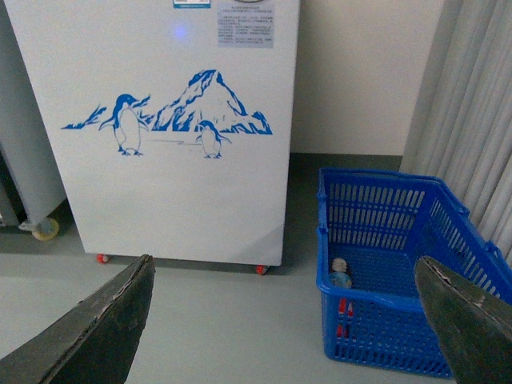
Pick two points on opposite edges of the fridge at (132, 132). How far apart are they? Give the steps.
True size ≈ 52.0 cm
Edge pixels: (47, 132), (290, 132)
Size in the image = 290 − 47 = 243 px
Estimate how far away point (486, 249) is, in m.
0.597
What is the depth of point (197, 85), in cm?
61.0
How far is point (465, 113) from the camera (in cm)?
80.2
